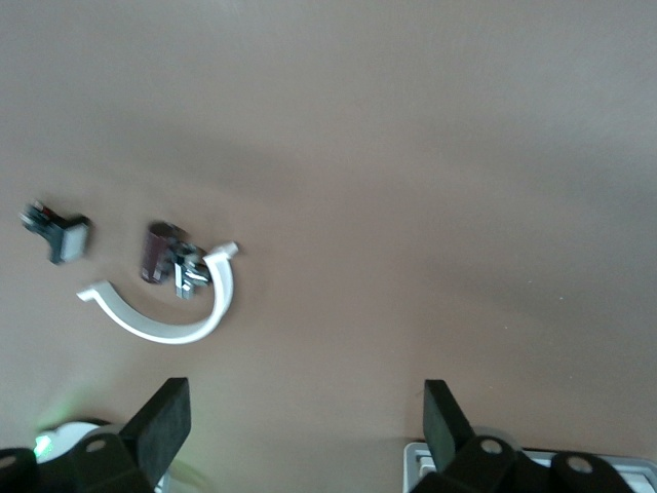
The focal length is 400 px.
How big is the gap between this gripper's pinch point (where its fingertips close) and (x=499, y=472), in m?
0.087

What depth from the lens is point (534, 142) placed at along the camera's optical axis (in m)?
0.323

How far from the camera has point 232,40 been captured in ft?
1.058

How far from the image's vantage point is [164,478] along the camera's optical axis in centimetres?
59.7

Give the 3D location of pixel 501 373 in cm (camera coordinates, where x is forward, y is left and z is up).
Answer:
(43.1, -18.5, -13.3)

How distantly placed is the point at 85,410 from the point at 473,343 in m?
0.539

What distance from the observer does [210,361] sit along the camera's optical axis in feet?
1.591

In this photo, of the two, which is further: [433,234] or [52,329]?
[52,329]

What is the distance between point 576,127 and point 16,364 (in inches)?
28.06

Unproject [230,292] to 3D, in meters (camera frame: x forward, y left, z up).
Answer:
(0.424, 0.108, -0.044)

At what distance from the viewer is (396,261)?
15.32 inches

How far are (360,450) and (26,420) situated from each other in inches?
19.89

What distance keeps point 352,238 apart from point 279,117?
0.424 ft

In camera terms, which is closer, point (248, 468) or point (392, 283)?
point (392, 283)

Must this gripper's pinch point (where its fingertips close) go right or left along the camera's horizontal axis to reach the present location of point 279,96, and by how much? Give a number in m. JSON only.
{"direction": "left", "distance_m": 0.034}

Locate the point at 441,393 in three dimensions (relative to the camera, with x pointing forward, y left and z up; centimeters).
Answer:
(13.6, -3.8, -4.9)

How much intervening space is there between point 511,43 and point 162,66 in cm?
28.3

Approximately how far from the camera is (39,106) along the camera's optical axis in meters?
0.372

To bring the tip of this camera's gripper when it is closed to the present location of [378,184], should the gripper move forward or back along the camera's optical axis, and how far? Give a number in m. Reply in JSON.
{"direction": "forward", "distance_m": 0.194}

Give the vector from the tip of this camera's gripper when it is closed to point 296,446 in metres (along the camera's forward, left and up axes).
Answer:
(0.368, 0.037, -0.200)

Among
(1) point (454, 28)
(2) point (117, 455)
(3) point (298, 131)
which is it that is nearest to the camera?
(2) point (117, 455)

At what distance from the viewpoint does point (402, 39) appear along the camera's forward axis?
305 mm

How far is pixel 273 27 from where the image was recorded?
12.37 inches

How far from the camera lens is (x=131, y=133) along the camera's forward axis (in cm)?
37.0

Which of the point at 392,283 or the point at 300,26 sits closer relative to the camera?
the point at 300,26

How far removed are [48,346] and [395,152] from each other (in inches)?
19.90

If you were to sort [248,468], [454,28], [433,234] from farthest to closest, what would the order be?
[248,468] → [433,234] → [454,28]
